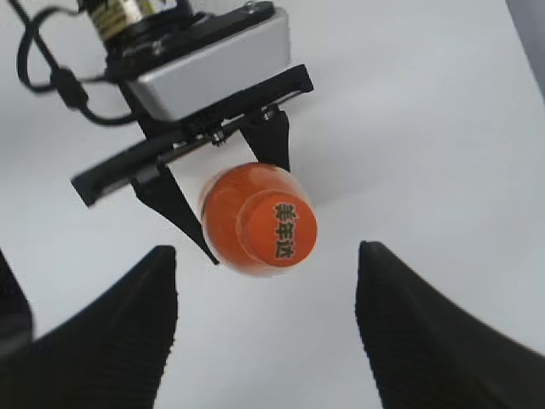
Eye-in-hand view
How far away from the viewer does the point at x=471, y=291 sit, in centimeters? Approx. 43.9 cm.
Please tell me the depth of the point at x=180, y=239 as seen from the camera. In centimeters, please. Approx. 39.7 cm.
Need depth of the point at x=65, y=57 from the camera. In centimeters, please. Approx. 38.0 cm.
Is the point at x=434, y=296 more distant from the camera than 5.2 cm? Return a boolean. True
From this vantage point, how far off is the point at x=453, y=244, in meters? Approx. 0.438 m.
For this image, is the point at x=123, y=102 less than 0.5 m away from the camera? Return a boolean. True
